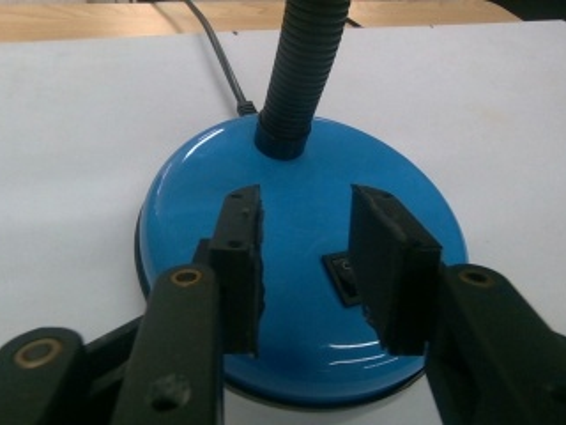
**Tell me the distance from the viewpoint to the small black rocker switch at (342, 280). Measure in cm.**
13.6 centimetres

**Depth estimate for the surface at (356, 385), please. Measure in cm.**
12.5 centimetres

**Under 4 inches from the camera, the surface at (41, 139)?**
Nope

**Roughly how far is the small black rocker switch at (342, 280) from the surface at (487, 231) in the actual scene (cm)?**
11.3 centimetres

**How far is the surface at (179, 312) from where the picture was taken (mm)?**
62 millimetres

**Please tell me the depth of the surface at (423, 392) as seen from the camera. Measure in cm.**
14.3 centimetres

